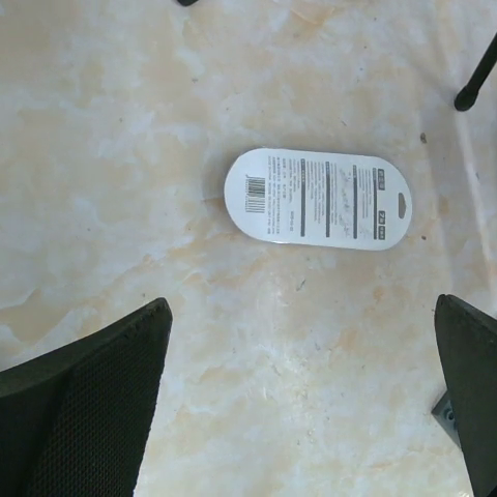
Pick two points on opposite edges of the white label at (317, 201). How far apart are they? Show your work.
Actual size ≈ 7.4 cm
Opposite edges: (314, 245), (321, 153)
Size in pixels = sqrt((321 - 314)^2 + (245 - 153)^2) = 92 px
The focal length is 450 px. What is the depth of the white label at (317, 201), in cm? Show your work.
Depth = focal length * actual size / size in pixels = 450 * 7.4 / 92 = 36.2 cm
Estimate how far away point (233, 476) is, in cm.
32.6
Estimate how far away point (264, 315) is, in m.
0.346
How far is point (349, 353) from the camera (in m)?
0.374
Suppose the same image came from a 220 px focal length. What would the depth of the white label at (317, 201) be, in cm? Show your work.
Depth = focal length * actual size / size in pixels = 220 * 7.4 / 92 = 17.7 cm
